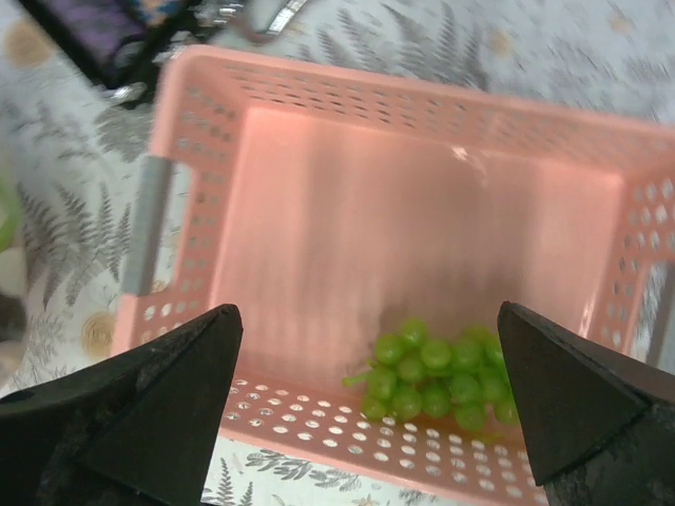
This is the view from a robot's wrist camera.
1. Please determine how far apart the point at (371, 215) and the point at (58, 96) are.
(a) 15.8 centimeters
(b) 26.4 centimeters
b
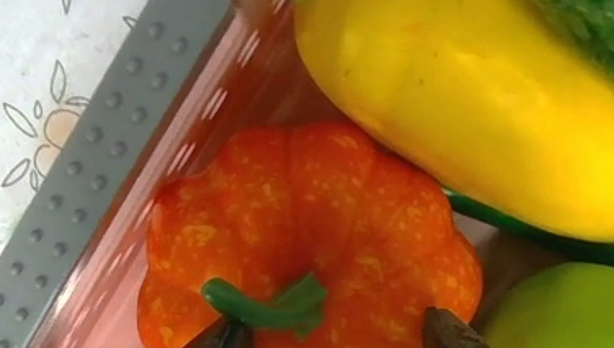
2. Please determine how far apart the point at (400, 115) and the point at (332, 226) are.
2.8 centimeters
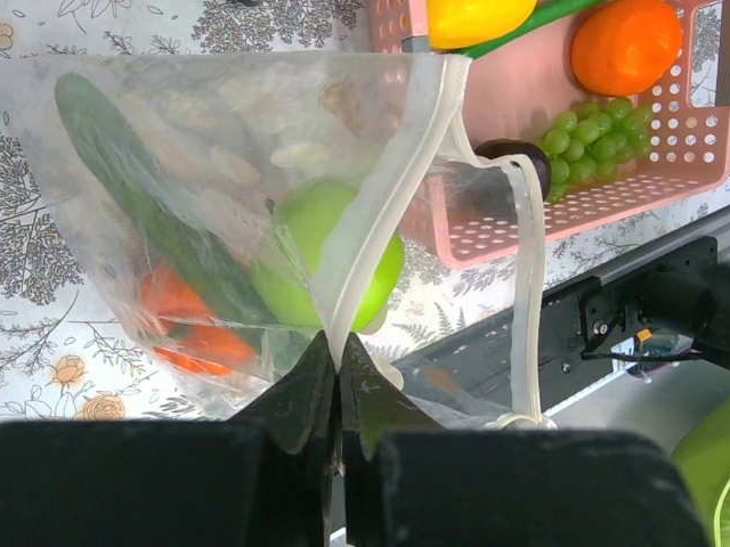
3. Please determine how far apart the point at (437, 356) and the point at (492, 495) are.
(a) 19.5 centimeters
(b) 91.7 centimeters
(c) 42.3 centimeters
c
